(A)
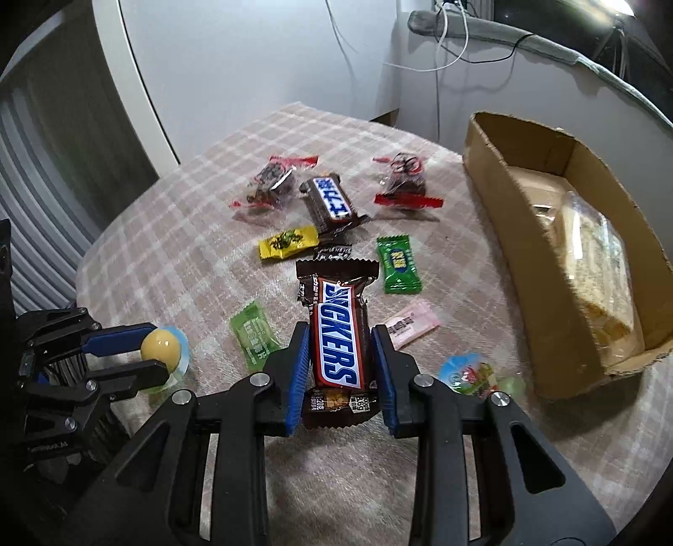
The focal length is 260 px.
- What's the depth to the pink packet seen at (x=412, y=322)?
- 146 mm.
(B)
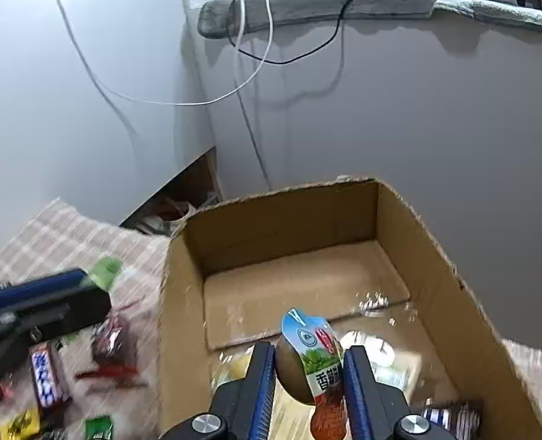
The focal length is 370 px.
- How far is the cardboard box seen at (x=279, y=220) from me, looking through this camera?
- 288 mm.
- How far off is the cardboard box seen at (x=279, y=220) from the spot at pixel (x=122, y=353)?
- 157 mm.
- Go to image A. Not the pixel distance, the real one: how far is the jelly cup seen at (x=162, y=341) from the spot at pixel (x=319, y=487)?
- 118 mm.
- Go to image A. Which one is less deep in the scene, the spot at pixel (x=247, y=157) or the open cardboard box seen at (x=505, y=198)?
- The open cardboard box seen at (x=505, y=198).
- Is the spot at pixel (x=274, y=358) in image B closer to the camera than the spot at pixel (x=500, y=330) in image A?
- Yes.
